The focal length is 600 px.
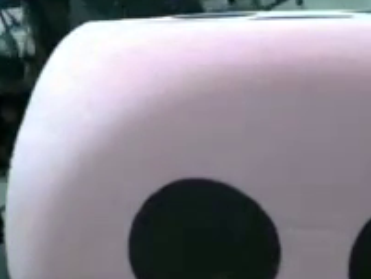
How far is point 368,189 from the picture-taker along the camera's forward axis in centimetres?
6.5

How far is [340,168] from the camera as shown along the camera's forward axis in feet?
0.21

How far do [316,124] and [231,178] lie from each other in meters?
0.01

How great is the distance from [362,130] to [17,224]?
4.2cm

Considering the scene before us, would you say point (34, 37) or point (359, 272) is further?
point (34, 37)

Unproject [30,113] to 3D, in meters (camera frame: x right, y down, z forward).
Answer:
(-0.019, -0.003, 0.076)

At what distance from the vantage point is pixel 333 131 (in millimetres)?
65

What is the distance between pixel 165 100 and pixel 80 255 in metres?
0.02

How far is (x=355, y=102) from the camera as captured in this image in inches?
2.51

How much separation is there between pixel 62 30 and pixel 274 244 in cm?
30.9

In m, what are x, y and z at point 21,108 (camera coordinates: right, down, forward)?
(-0.082, -0.016, 0.311)

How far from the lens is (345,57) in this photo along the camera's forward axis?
0.06m

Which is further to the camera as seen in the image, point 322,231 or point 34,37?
point 34,37

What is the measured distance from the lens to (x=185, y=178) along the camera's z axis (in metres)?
0.07

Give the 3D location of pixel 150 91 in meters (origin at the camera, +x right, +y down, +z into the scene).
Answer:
(-0.004, -0.005, 0.068)

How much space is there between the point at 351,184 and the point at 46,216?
35 mm

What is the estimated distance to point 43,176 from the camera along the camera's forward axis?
2.84 inches

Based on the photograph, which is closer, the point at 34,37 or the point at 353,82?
the point at 353,82

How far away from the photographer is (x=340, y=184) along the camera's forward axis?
65 mm

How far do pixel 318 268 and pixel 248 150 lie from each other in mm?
16

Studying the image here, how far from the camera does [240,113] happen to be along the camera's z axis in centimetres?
6.6
